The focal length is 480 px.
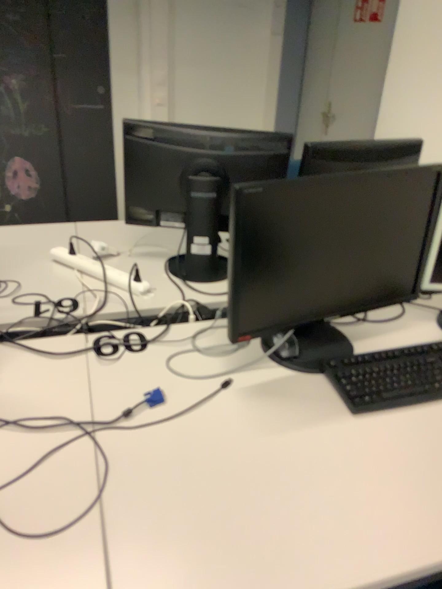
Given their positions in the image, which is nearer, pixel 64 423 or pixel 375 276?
pixel 64 423

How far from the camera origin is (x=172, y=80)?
3.75 meters

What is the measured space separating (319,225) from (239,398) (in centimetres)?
43

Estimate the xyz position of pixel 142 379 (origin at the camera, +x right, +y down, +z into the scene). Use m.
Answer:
(-0.19, 0.22, 1.15)

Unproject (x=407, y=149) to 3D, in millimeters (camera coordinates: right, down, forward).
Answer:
(661, -489, 1697)

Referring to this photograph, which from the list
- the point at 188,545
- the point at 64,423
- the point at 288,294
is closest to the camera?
the point at 188,545

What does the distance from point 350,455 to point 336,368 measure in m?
0.26

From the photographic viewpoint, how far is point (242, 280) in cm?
104

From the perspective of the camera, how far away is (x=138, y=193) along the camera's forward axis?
64.2 inches

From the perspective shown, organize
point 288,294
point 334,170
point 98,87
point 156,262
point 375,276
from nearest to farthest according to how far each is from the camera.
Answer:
point 288,294, point 375,276, point 334,170, point 156,262, point 98,87

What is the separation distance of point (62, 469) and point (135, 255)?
987 millimetres

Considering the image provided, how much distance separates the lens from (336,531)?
0.81 m

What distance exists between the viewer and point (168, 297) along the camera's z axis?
1523 millimetres

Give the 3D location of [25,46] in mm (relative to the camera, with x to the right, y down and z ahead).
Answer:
(-1379, -1714, 3404)

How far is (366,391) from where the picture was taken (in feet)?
3.63

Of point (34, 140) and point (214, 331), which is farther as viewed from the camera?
point (34, 140)

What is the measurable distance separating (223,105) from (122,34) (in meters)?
0.93

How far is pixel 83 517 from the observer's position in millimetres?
812

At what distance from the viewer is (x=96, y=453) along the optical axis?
936 millimetres

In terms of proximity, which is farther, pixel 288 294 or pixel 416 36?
pixel 416 36

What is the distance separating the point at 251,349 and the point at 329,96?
268cm

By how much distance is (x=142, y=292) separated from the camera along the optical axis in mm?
1536

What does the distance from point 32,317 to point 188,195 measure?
599 millimetres
